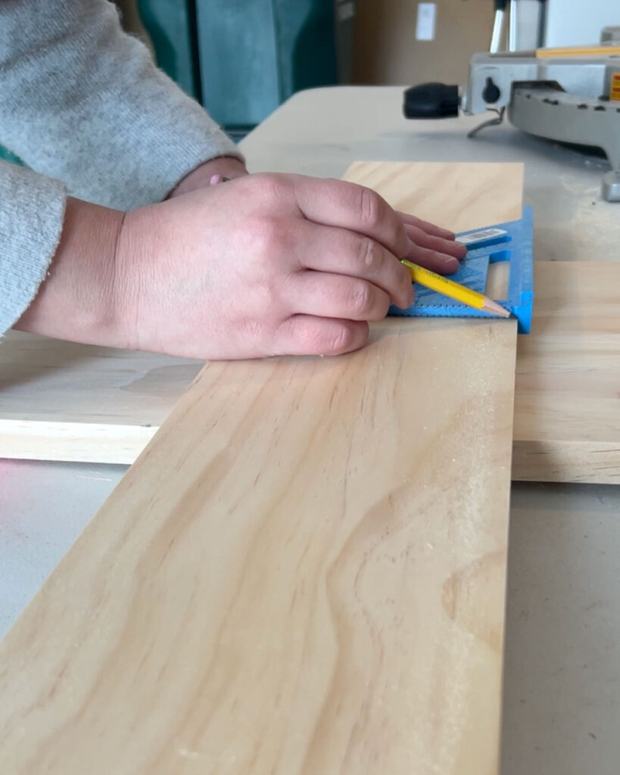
Comparing the yellow pencil at column 454, row 290 and the spot at pixel column 108, row 147, the smaller distance from the camera belongs to the yellow pencil at column 454, row 290.
The spot at pixel column 108, row 147 and the yellow pencil at column 454, row 290 sit about 0.256 m from each other.
Comparing the spot at pixel column 371, row 459 with the spot at pixel column 1, row 392, the object at greater depth is the spot at pixel column 1, row 392.
The distance from the spot at pixel column 256, row 545 to the spot at pixel column 371, row 459 is 0.064 m.
